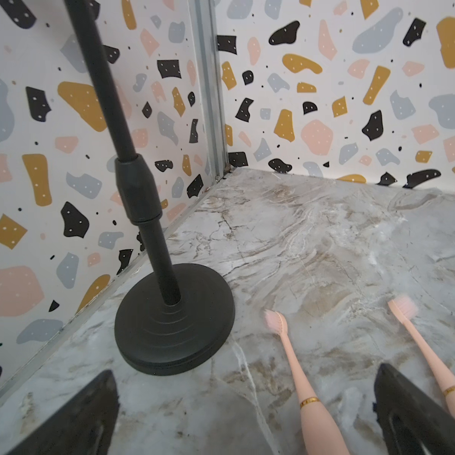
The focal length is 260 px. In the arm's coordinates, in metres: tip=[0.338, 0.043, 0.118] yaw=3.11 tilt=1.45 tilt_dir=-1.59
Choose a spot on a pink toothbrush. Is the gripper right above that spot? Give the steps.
Pink toothbrush: pixel (320, 432)
Going straight down, the gripper lands: below the image
Gap right in the image ≈ 0.045 m
Gap up in the image ≈ 0.017 m
Image right, in the arm's axes = (cos(yaw), sin(yaw)) = (cos(3.11), sin(3.11)) = (-1.000, 0.032)
Image up, in the arm's axes = (-sin(yaw), cos(yaw)) = (-0.032, -1.000)
Move = gap right × image right + gap up × image up = 0.045 × (-1.000, 0.032) + 0.017 × (-0.032, -1.000) = (-0.046, -0.016) m
Target = tip + move = (0.338, 0.043) + (-0.046, -0.016) = (0.292, 0.027) m
Length of the move = √((-0.046)² + (-0.016)²) = 0.049 m
Lined up (within 0.02 m)? 0.049 ≥ 0.02, so no
